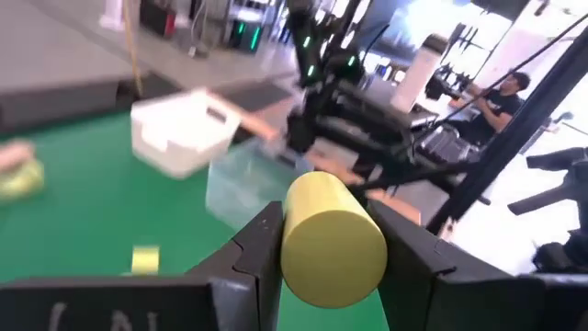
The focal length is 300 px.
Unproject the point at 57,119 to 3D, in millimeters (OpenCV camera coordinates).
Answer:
(-439, -89, 541)

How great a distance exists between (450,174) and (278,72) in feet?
13.982

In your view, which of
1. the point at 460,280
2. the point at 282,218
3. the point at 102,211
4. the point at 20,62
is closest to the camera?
the point at 460,280

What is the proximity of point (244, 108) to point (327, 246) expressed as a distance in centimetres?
299.8

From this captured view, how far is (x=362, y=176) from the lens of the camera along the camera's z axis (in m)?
0.739

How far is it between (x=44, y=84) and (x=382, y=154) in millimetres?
2413

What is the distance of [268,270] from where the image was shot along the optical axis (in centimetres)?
7.2

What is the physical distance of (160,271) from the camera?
395 millimetres

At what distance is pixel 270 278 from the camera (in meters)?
0.074

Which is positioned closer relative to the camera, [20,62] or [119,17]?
[20,62]

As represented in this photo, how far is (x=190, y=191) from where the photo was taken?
54.1 centimetres

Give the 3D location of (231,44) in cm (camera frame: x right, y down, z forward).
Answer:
(-97.7, -185.3, 443.9)

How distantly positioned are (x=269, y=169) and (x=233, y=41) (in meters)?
4.314

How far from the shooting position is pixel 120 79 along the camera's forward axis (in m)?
2.503

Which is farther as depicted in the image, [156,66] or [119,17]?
[119,17]

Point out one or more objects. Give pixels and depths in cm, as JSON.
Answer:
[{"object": "yellow-green round bar", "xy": [331, 241], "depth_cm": 8.0}]

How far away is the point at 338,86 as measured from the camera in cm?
62.6

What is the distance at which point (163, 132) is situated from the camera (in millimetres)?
510
